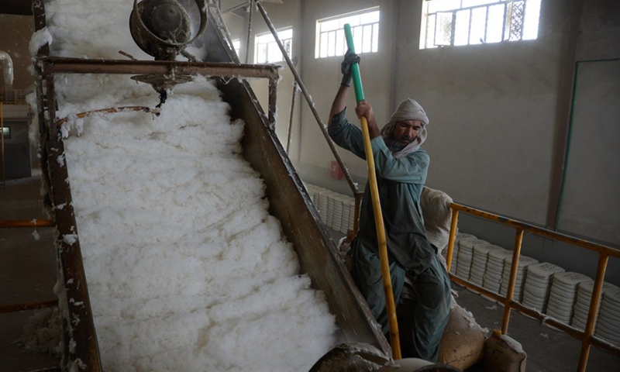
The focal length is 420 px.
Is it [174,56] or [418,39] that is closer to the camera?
[174,56]

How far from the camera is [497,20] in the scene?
24.2ft

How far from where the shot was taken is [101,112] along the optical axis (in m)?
3.00

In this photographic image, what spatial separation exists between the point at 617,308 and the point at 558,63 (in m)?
3.78

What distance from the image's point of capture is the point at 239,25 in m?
15.6

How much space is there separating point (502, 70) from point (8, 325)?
826cm

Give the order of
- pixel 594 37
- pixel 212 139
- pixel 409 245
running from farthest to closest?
1. pixel 594 37
2. pixel 212 139
3. pixel 409 245

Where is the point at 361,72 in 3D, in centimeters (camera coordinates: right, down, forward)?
(134, -294, 1077)

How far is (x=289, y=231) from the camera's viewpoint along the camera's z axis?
3059 millimetres

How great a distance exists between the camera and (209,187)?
3.07 meters

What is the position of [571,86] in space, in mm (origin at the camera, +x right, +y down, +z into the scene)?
(4118, -1568, 6535)

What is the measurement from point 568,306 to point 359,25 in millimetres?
7855

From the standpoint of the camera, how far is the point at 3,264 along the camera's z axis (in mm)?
6590

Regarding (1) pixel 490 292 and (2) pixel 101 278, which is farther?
(1) pixel 490 292

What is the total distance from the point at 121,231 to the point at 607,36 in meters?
6.96

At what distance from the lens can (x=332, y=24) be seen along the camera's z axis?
11516mm

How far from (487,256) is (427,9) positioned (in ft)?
17.2

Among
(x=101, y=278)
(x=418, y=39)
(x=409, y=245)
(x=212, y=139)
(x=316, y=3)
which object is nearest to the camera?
(x=101, y=278)

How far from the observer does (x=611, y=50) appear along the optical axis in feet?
19.8

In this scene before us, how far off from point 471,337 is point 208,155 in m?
2.41

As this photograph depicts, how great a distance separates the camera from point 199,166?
3.20 meters

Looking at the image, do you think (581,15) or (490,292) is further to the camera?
(581,15)

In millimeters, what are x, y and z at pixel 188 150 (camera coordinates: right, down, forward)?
(-958, -278, 3277)
